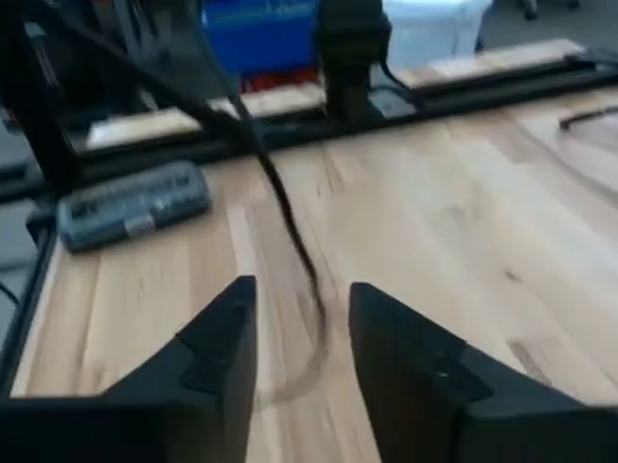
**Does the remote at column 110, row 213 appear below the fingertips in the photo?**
No.

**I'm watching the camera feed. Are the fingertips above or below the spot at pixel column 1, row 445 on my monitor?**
The fingertips appear above the spot at pixel column 1, row 445 in the photo.

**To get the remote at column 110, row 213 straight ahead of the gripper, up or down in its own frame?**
It's down.

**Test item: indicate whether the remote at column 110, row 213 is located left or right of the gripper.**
I'd say left.

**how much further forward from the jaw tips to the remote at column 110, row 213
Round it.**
14 inches ahead.

